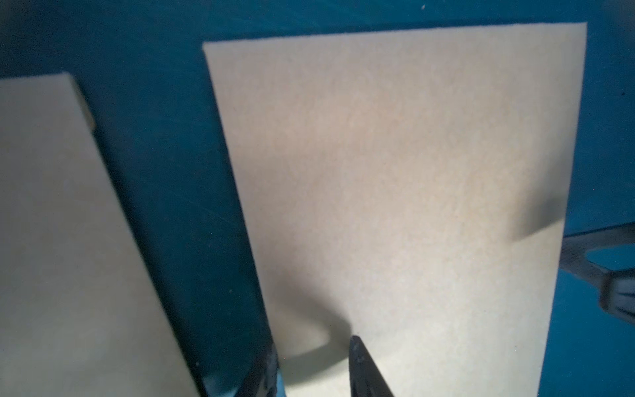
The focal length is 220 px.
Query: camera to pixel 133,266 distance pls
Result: The camera is separated from pixel 133,266 by 73 millimeters.
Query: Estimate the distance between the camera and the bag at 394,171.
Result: The bag at 394,171 has a depth from the camera of 91 millimeters.
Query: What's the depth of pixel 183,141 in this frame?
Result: Looking through the camera, pixel 183,141 is about 72 millimeters away.
